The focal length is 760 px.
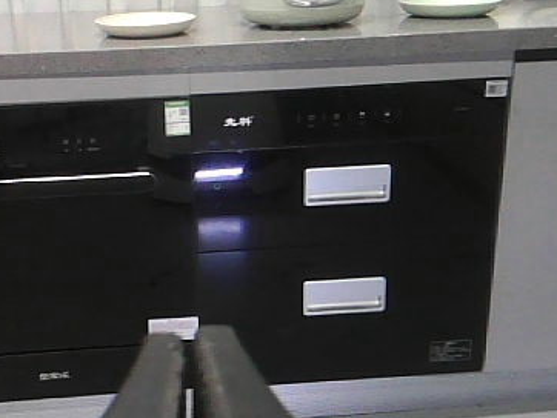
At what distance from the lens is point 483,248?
157.4 centimetres

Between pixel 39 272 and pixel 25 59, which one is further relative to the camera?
pixel 39 272

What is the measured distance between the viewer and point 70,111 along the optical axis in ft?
4.330

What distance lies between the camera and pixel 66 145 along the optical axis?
1.340 meters

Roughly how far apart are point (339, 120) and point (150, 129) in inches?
13.67

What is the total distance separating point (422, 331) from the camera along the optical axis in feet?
5.323

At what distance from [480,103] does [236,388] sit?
1427 mm

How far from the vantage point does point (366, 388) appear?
5.447 feet

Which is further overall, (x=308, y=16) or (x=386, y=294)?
(x=386, y=294)

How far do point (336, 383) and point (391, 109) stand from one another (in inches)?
23.27

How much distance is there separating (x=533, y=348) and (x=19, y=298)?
3.457 feet

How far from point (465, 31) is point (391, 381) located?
0.735 metres

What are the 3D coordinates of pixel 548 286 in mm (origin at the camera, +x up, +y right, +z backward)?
(-155, 536, -1627)

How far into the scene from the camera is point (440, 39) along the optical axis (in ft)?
4.555

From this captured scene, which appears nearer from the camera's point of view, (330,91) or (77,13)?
(330,91)

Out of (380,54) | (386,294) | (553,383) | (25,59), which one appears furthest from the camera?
(553,383)

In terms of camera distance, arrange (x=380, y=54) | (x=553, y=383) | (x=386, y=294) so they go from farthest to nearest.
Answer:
1. (x=553, y=383)
2. (x=386, y=294)
3. (x=380, y=54)

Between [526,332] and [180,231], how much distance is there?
753 millimetres

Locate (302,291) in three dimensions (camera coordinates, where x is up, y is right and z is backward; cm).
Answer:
(-16.4, 4.6, -154.0)

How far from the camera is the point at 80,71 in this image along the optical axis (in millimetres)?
1295

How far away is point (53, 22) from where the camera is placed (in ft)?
5.464

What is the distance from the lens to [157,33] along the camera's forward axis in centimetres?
138.6

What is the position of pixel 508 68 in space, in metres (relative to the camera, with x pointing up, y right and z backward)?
(0.255, 0.410, -1.439)
